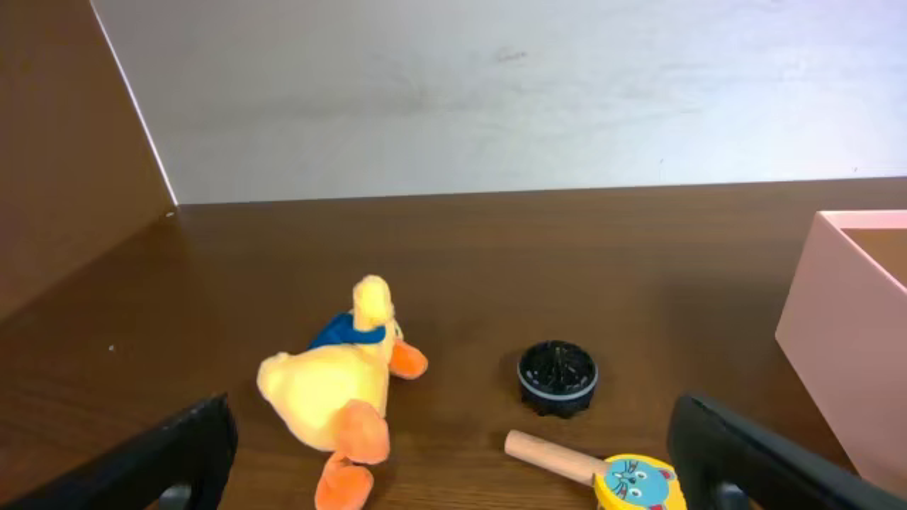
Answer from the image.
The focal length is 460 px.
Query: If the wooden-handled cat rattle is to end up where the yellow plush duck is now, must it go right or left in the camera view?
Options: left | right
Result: left
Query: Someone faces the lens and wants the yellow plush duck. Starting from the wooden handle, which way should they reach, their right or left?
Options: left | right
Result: right
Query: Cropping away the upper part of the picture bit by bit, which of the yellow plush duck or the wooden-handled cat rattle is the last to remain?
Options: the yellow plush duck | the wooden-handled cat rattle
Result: the wooden-handled cat rattle
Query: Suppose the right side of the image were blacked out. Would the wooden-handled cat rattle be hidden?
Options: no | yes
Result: yes
